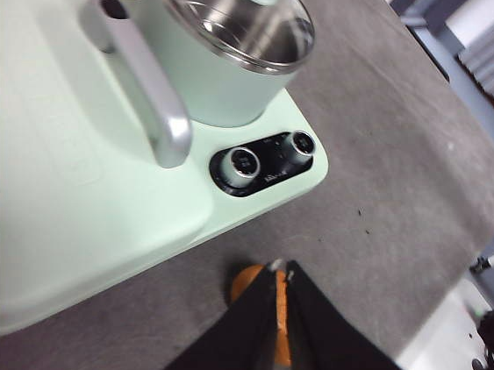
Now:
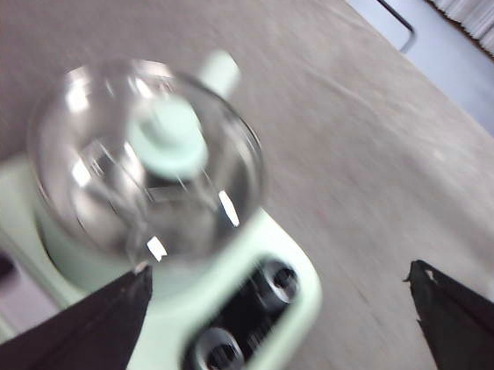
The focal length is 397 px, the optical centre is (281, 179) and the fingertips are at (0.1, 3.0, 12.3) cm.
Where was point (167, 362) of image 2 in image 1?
[200, 159]
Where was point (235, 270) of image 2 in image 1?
[264, 131]
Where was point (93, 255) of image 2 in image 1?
[186, 24]
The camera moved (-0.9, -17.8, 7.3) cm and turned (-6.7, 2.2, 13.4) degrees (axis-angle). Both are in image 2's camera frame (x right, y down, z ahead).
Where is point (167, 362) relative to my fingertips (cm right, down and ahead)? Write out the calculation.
In image 1: (200, 159)
Lens distortion: small
With the camera's turn undone = (200, 159) rotated by (6.7, -2.2, -13.4) degrees = (175, 134)
Shift in y = 134 − 362 = -228 px
Pixels from centre = 134 − 179 = -45 px
Depth = (focal length × move down − pixels from centre × move ahead) / shift = (397 × (-17.8) − (-45) × 7.3) / (-228) = (-7066.6 − (-328.5)) / (-228) = -6738.1 / (-228) = 29.6 cm
Right of the camera = (x − centre x) × depth / focal length = (167 − 281) × 29.6 / 397 = -8.5 cm
Down from the camera = (y − centre y) × depth / focal length = (362 − 179) × 29.6 / 397 = 13.6 cm
From the fingertips = (right, down, depth) − fingertips = (-8.5, 13.6, 29.6) − (0.1, 3.0, 12.3) = (-8.6, 10.6, 17.3) cm
Between the fingers? no
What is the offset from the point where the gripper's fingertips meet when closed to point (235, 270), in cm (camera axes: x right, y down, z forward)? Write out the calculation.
In image 1: (264, 131)
Lens distortion: small
With the camera's turn undone = (264, 131) rotated by (6.7, -2.2, -13.4) degrees = (232, 90)
Shift in y = 90 − 270 = -180 px
Pixels from centre = 90 − 179 = -89 px
Depth = (focal length × move down − pixels from centre × move ahead) / shift = (397 × (-17.8) − (-89) × 7.3) / (-180) = (-7066.6 − (-649.7)) / (-180) = -6416.9 / (-180) = 35.6 cm
Right of the camera = (x − centre x) × depth / focal length = (235 − 281) × 35.6 / 397 = -4.1 cm
Down from the camera = (y − centre y) × depth / focal length = (270 − 179) × 35.6 / 397 = 8.2 cm
From the fingertips = (right, down, depth) − fingertips = (-4.1, 8.2, 35.6) − (0.1, 3.0, 12.3) = (-4.2, 5.2, 23.3) cm
Between the fingers? no
